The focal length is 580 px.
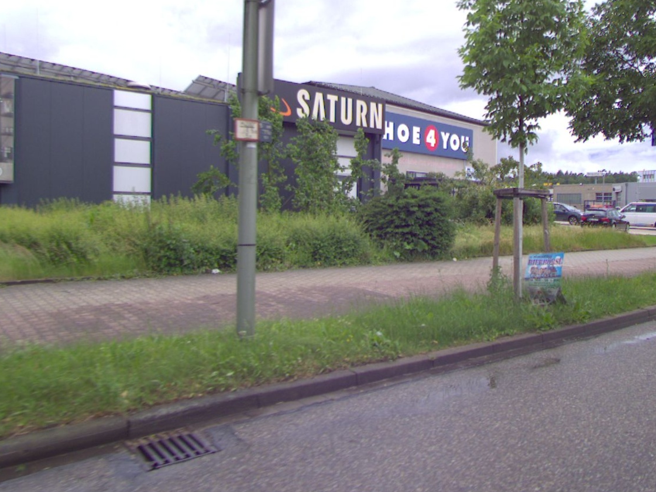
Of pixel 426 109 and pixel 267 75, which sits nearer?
pixel 267 75

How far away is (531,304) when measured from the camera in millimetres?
7638

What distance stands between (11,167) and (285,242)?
403 inches

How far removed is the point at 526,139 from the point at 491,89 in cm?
89

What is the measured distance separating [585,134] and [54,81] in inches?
658

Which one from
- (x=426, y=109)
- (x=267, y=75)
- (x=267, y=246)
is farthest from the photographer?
(x=426, y=109)

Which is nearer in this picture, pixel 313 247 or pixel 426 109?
pixel 313 247

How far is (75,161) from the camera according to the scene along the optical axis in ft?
66.7

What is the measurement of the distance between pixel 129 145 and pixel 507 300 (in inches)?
691

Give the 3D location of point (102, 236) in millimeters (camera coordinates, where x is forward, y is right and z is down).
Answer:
(12698, -4751, -205)

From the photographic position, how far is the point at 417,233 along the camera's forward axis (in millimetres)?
15173

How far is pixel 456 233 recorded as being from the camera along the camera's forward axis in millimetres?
16255

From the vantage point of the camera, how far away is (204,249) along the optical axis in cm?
1173

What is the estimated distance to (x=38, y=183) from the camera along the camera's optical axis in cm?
1971

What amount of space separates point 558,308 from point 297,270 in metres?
5.72

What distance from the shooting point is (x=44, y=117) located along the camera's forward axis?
1967cm

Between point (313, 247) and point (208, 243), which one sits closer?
point (208, 243)

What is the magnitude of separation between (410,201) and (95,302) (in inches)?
359

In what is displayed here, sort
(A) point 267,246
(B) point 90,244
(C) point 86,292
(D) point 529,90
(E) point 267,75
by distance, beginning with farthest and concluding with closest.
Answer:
(A) point 267,246 → (B) point 90,244 → (C) point 86,292 → (D) point 529,90 → (E) point 267,75

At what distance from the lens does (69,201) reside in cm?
1675

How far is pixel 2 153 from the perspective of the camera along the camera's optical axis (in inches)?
734

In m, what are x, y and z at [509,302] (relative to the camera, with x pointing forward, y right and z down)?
(7.45, 2.37, 0.71)

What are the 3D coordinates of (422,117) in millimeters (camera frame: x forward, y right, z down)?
(55793, 9359, -12047)
